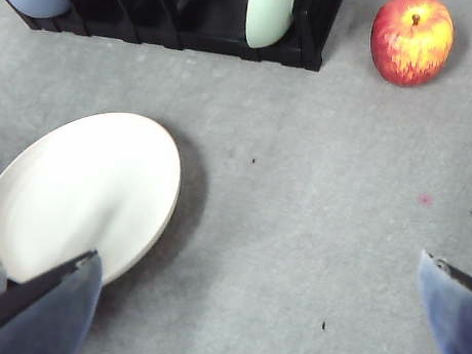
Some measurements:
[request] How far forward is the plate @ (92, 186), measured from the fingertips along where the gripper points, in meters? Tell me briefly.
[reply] The approach depth from the fingertips to the plate @ (92, 186) is about 0.311 m.
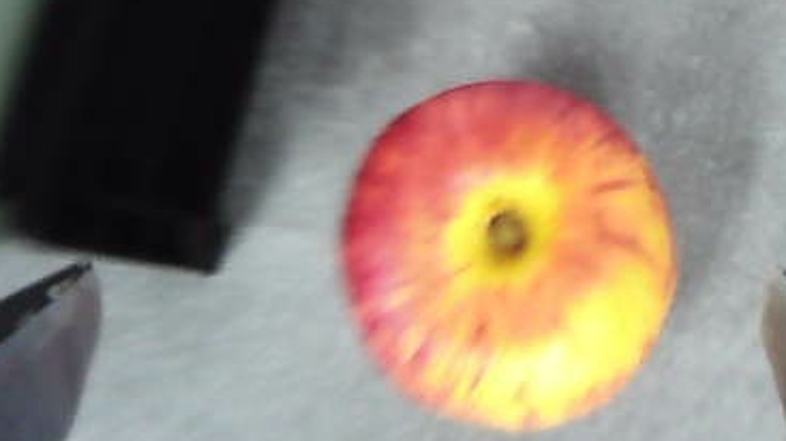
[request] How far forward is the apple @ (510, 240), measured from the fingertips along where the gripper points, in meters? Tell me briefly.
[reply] The approach depth from the fingertips to the apple @ (510, 240) is about 0.050 m.
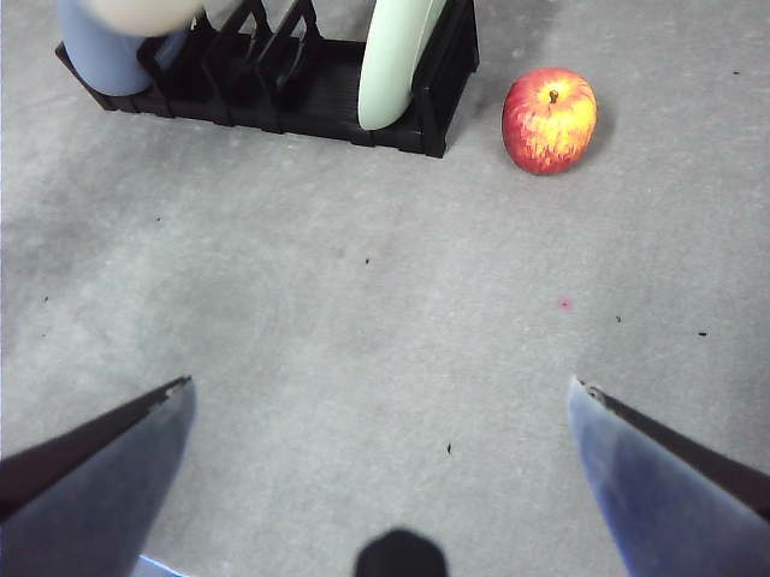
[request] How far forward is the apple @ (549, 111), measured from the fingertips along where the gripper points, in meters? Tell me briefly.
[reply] The approach depth from the fingertips to the apple @ (549, 111) is about 0.300 m.
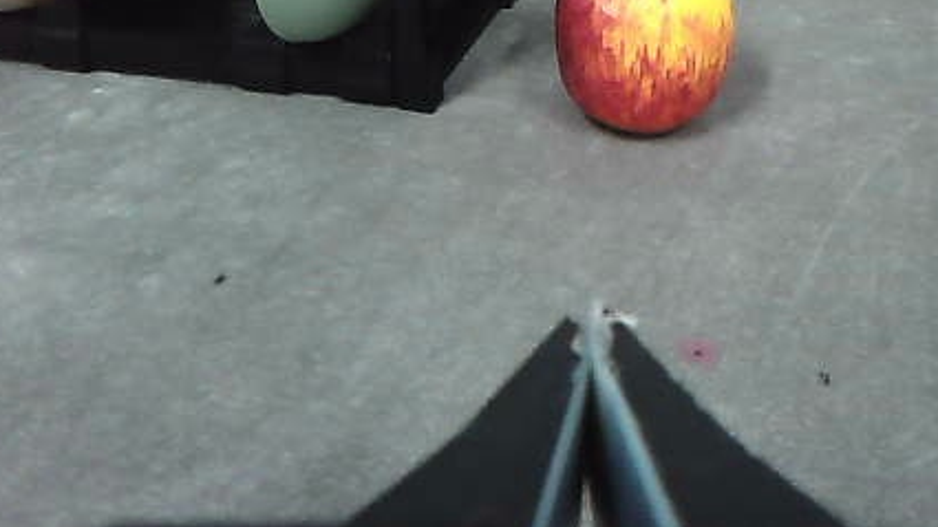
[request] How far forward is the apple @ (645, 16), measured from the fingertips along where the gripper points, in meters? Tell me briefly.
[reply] The approach depth from the fingertips to the apple @ (645, 16) is about 0.236 m.
